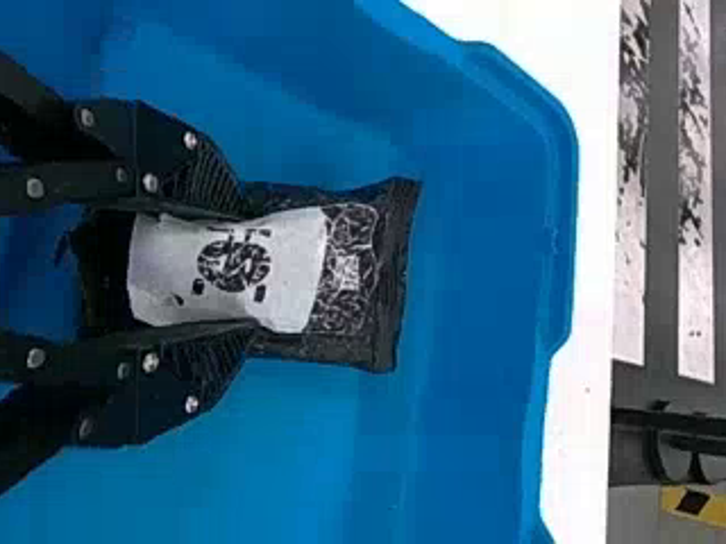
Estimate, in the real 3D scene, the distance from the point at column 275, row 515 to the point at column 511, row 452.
Roughly 107mm.

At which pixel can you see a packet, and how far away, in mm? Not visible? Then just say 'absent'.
column 355, row 273, 210mm

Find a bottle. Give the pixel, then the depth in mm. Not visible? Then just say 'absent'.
absent

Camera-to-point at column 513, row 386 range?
That's 221mm.

